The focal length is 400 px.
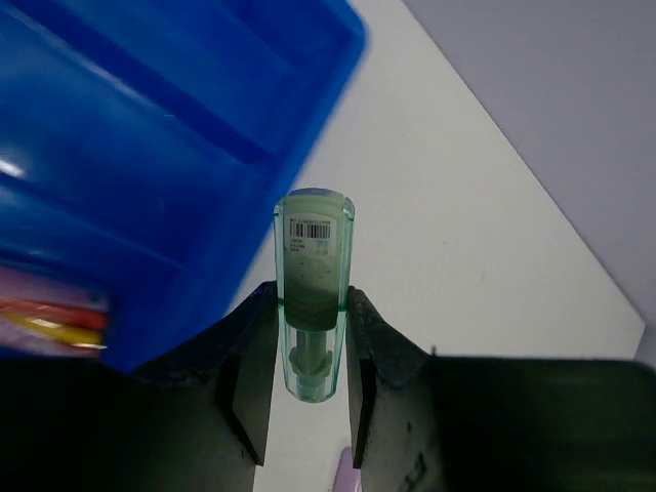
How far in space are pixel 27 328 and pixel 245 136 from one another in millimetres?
148

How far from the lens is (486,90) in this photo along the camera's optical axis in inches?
15.75

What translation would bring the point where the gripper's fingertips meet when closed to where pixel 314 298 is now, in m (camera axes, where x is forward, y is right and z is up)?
(-0.015, 0.001, 0.000)

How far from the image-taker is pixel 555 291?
1.841 feet

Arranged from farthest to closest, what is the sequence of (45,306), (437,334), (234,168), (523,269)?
1. (523,269)
2. (437,334)
3. (234,168)
4. (45,306)

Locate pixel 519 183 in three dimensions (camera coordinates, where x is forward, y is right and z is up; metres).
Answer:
(0.479, 0.229, 0.079)

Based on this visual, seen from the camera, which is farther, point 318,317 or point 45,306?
point 45,306

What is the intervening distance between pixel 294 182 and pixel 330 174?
0.374 feet

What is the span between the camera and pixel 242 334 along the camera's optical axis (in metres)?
0.095

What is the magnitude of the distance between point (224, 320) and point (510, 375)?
8.4 centimetres

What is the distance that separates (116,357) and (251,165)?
14.7cm

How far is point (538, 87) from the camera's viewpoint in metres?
0.363

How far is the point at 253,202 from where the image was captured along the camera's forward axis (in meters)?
0.231

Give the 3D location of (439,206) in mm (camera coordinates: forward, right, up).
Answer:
(408, 113, 44)

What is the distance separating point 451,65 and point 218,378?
0.405 metres

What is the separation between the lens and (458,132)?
0.409m

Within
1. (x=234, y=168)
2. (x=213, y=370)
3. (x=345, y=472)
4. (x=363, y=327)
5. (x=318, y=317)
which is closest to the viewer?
(x=213, y=370)

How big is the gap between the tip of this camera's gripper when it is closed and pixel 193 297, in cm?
11.6

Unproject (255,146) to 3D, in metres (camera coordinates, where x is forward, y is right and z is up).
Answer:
(0.236, -0.042, 0.061)

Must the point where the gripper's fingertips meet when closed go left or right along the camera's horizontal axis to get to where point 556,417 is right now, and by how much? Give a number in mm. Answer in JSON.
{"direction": "right", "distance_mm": 24}

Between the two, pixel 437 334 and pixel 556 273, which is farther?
pixel 556 273

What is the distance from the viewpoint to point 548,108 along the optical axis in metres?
0.380

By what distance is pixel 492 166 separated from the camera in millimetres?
446

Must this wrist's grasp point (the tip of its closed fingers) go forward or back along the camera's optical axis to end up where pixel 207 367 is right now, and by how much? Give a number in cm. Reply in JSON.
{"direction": "back", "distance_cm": 7.6}

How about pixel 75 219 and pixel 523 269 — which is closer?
pixel 75 219

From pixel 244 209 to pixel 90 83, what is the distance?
0.112m

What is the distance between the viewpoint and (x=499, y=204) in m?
0.463
